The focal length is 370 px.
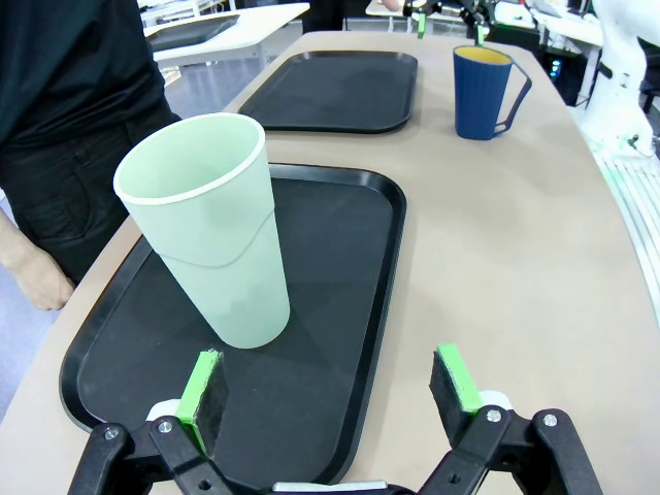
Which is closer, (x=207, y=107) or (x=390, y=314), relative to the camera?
(x=390, y=314)

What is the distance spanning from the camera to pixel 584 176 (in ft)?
1.334

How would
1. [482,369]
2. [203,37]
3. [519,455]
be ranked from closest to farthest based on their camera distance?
[519,455] → [482,369] → [203,37]

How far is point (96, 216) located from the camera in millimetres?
459

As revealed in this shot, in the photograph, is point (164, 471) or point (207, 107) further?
point (207, 107)

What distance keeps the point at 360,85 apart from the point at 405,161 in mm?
242

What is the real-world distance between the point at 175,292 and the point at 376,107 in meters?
0.396

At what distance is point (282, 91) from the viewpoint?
2.005ft

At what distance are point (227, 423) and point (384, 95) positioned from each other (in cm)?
52.5

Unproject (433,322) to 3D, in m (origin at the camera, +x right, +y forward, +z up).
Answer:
(0.084, 0.290, -0.055)

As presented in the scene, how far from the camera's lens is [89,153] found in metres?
0.419

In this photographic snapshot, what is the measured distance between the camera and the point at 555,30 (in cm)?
131.6

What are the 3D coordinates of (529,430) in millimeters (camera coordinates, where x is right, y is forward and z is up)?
(56, 86, -49)

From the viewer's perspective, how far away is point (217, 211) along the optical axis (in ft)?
0.562

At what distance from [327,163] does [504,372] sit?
0.313 metres

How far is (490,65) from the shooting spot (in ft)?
1.220

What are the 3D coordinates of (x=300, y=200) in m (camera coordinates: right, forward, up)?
(-0.031, 0.401, 0.058)

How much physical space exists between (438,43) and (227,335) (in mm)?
824

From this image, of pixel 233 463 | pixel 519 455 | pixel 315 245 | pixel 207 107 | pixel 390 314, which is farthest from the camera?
pixel 207 107

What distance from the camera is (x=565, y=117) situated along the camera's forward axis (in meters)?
0.516

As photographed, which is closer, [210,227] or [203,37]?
[210,227]

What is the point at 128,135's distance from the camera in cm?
46.5

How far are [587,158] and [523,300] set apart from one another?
0.303 meters
